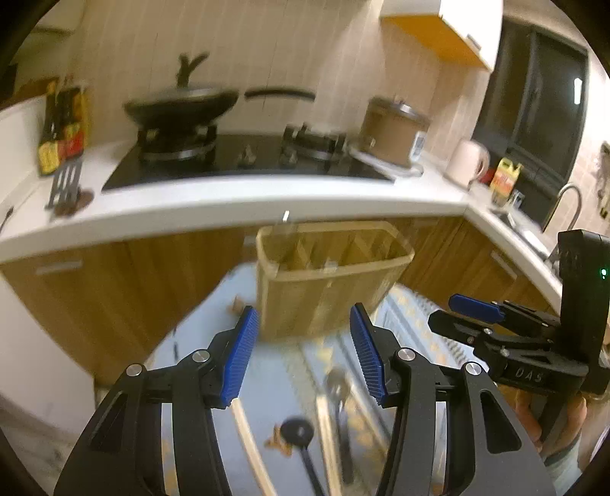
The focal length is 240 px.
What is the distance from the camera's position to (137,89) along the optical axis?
1.661ft

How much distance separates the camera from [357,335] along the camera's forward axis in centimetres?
9.8

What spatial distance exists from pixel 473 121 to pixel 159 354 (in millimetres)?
1722

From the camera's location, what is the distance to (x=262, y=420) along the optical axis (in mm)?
224

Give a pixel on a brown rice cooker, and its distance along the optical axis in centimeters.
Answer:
[397, 130], 71.3 centimeters

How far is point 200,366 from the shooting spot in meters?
0.07

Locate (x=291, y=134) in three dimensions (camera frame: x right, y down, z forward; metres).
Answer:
(-0.040, -0.357, 0.648)

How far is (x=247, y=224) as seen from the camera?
41.6 cm

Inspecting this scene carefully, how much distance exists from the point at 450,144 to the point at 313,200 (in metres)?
1.16

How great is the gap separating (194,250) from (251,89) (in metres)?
0.41

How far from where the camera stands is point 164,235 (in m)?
0.36

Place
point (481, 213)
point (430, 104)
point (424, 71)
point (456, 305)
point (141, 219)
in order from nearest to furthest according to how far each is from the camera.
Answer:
1. point (456, 305)
2. point (141, 219)
3. point (481, 213)
4. point (424, 71)
5. point (430, 104)

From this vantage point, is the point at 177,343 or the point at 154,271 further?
the point at 154,271

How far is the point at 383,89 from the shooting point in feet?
2.96

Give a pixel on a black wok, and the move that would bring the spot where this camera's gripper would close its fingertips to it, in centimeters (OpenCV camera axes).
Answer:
[183, 105], offset (-25.0, -33.9, 23.7)

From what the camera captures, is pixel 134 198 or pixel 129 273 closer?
pixel 134 198

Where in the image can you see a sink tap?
(579, 202)

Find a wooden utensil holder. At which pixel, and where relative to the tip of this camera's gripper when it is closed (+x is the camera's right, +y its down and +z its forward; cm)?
[324,282], offset (2.1, -0.4, 10.8)

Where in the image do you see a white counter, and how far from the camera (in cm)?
(229, 206), 36.5 cm

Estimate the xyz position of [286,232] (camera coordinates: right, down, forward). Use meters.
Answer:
(-0.021, -0.023, 0.266)

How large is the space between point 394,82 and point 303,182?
0.94 metres

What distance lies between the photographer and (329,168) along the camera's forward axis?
569 millimetres
